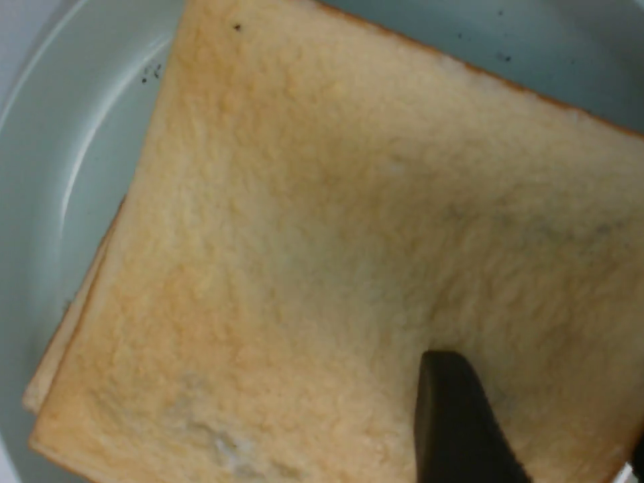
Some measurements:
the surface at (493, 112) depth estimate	11 cm
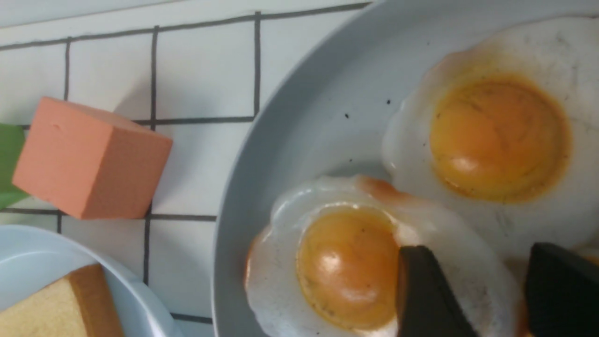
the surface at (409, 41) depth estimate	14 cm
